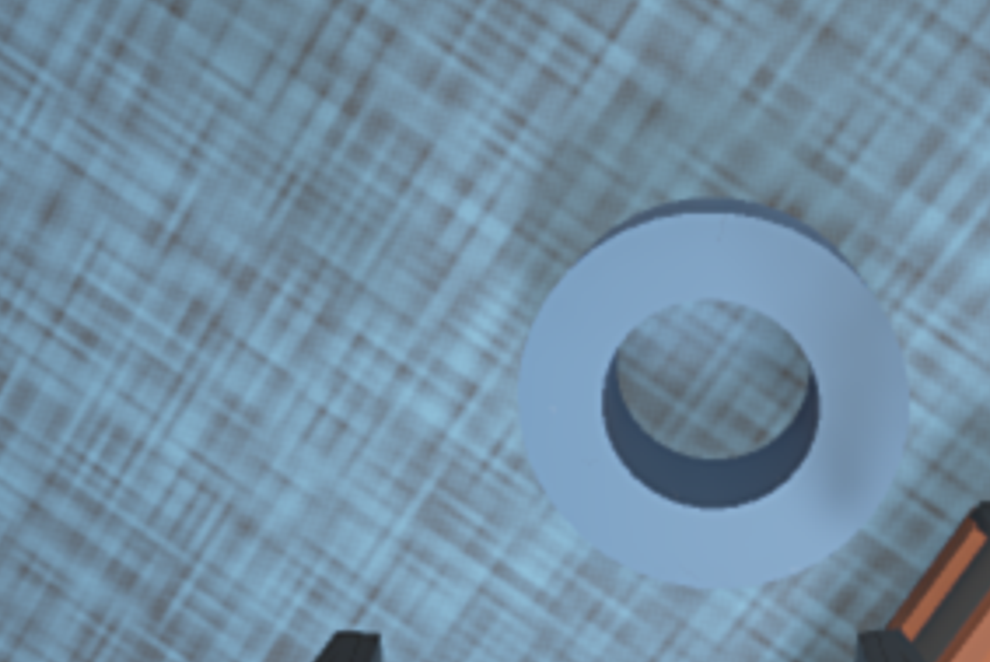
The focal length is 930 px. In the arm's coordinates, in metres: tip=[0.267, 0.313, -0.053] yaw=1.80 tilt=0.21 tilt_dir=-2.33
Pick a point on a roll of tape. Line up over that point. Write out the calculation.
Roll of tape: pixel (690, 495)
Spot straight below the gripper: (646, 514)
Error right in the picture ≈ 0.008 m
Error up in the picture ≈ 0.011 m
Picture right, in the arm's axes = (cos(yaw), sin(yaw)) = (cos(1.80), sin(1.80)) = (-0.227, 0.974)
Picture up, in the arm's axes = (-sin(yaw), cos(yaw)) = (-0.974, -0.227)
Move = error right × picture right + error up × picture up = 0.008 × (-0.227, 0.974) + 0.011 × (-0.974, -0.227) = (-0.013, 0.005) m
Target = tip + move = (0.267, 0.313) + (-0.013, 0.005) = (0.254, 0.318) m
Distance to move = √((-0.013)² + 0.005²) = 0.014 m
Lined up before moving (within 0.02 m)? 0.014 < 0.02, so yes
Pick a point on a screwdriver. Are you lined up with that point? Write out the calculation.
Screwdriver: pixel (984, 656)
Spot straight below the gripper: (646, 514)
Error right in the picture ≈ 0.050 m
Error up in the picture ≈ -0.009 m
Picture right, in the arm's axes = (cos(yaw), sin(yaw)) = (cos(1.80), sin(1.80)) = (-0.227, 0.974)
Picture up, in the arm's axes = (-sin(yaw), cos(yaw)) = (-0.974, -0.227)
Move = error right × picture right + error up × picture up = 0.050 × (-0.227, 0.974) + (-0.009) × (-0.974, -0.227) = (-0.003, 0.051) m
Target = tip + move = (0.267, 0.313) + (-0.003, 0.051) = (0.264, 0.364) m
Distance to move = √((-0.003)² + 0.051²) = 0.051 m
Lined up (within 0.02 m)? 0.051 ≥ 0.02, so no
